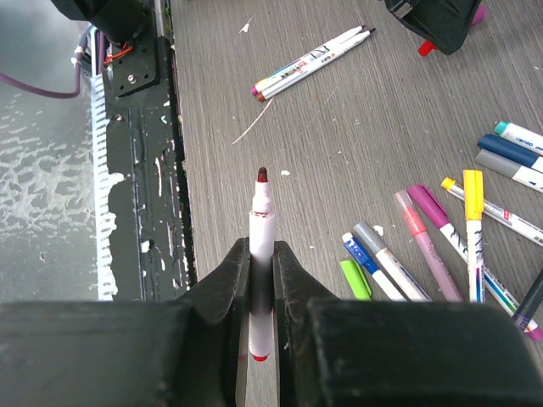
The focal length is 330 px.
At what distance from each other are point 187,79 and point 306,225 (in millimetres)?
239

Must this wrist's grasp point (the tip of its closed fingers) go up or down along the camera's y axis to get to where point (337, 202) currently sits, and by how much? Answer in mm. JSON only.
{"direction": "up", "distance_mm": 23}

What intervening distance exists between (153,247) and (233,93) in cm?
19.8

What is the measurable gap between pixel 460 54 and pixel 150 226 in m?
0.360

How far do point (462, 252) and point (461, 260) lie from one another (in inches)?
0.41

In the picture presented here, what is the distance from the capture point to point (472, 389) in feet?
0.096

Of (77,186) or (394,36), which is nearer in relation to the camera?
(394,36)

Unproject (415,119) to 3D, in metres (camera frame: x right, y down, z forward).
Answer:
(0.135, -0.079, 0.301)

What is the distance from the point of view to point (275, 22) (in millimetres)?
377

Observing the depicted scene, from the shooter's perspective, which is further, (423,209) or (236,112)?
(236,112)

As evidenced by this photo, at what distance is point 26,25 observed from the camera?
1.820 ft

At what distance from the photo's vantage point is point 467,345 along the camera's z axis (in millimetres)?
32

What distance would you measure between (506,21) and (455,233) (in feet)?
0.635

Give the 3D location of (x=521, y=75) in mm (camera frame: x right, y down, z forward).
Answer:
(213, -111, 276)

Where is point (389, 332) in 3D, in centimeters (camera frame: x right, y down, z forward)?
(1.2, 1.2, 3.2)

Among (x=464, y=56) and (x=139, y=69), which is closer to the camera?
(x=464, y=56)

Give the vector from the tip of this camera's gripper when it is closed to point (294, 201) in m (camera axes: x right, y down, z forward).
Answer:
(0.030, -0.024, 0.180)

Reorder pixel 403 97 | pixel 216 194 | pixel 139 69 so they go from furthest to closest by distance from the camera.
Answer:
pixel 139 69 > pixel 216 194 > pixel 403 97

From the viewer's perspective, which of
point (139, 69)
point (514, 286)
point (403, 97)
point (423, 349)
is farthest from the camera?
point (139, 69)

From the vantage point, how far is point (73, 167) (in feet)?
1.479

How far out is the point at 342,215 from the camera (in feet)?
1.015

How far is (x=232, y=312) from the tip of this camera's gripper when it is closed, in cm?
7.7

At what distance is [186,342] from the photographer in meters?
0.041

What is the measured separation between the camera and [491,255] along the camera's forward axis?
0.855ft

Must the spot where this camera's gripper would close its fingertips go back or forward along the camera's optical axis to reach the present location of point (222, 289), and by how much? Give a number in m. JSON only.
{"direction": "back", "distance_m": 0.062}

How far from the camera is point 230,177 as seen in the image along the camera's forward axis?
0.361m

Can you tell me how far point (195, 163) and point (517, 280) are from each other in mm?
320
